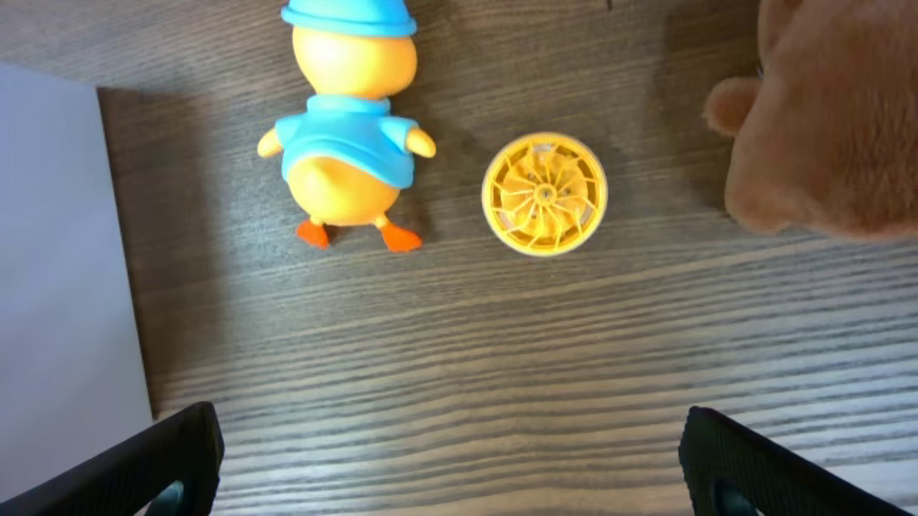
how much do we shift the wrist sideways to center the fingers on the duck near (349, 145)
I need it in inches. 1.7 in to the left, more or less.
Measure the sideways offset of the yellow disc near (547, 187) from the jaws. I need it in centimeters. Should be 3.7 cm to the right.
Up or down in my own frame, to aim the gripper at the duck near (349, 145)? It's up.
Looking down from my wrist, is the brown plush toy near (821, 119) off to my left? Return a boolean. false
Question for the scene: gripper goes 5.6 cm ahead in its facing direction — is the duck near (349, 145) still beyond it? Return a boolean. true
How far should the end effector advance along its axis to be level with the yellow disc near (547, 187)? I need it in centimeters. Something like 11.3 cm.
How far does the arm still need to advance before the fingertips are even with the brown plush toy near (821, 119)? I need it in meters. Estimated 0.079 m.
